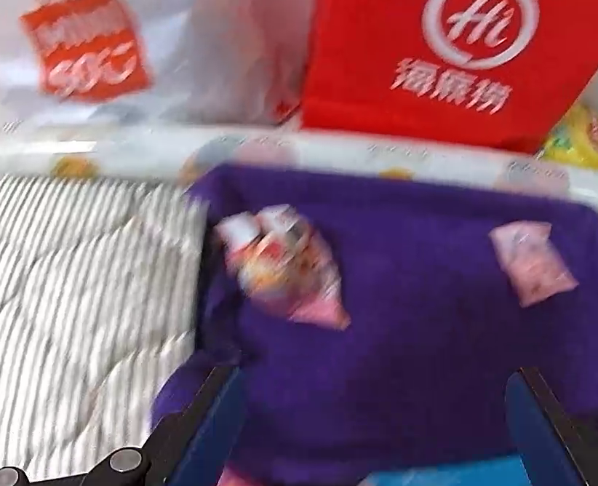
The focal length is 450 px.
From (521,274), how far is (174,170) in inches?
10.85

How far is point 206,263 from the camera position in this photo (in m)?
0.268

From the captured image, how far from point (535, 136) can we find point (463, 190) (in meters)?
0.105

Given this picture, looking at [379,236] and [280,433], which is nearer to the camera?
[280,433]

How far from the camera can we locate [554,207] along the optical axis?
1.130 feet

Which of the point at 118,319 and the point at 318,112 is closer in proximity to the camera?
the point at 118,319

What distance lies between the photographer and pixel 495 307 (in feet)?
1.004

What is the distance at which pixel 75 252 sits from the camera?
0.975 feet

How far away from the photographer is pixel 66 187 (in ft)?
1.072

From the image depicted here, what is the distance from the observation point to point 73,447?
0.715ft

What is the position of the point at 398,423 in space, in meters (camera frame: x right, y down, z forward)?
(0.057, 0.108, 0.248)

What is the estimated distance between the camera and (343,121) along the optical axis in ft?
1.214

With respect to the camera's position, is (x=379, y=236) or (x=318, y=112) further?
(x=318, y=112)

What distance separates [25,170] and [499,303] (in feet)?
1.269

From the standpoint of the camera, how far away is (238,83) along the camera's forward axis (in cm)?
32.8

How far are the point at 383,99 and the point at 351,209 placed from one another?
0.098m

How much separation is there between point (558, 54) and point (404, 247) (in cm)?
20.2

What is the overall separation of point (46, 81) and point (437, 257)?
0.330 meters

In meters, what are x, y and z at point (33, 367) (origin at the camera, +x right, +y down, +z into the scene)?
(-0.172, 0.075, 0.242)

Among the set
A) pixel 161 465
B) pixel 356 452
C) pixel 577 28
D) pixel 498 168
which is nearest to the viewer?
pixel 161 465

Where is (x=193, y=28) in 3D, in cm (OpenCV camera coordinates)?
(-7.4, -14.0, 26.5)

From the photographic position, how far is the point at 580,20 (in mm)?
258

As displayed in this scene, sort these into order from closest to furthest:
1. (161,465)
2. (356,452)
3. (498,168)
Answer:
1. (161,465)
2. (356,452)
3. (498,168)
